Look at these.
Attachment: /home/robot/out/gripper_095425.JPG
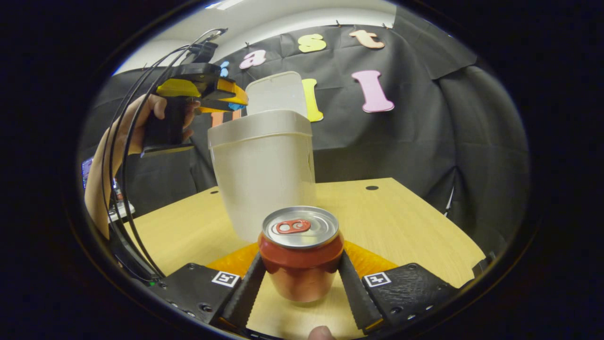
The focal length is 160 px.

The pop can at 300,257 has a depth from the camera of 82 millimeters.
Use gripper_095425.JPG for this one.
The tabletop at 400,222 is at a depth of 302 millimeters.
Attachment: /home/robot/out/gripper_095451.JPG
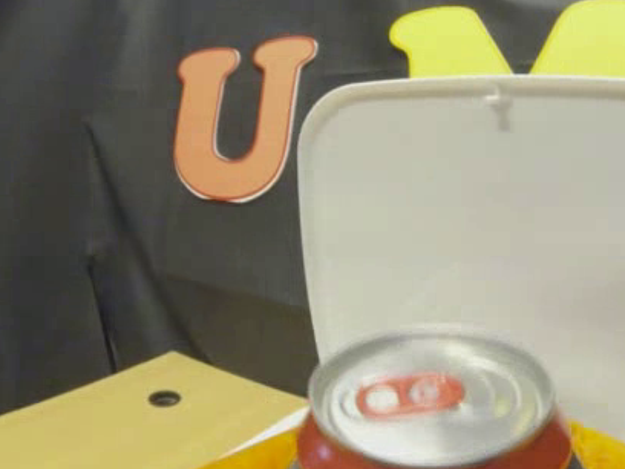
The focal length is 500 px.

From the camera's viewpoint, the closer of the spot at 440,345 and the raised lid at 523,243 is the spot at 440,345.
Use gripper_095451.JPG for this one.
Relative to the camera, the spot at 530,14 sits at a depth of 481 millimeters.
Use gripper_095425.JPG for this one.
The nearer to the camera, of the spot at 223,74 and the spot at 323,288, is the spot at 323,288.
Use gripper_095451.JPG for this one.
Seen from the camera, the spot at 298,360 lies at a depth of 775 millimeters.
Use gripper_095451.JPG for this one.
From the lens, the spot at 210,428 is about 688 millimeters away.
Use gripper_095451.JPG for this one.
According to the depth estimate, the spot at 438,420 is 94 millimeters from the camera.
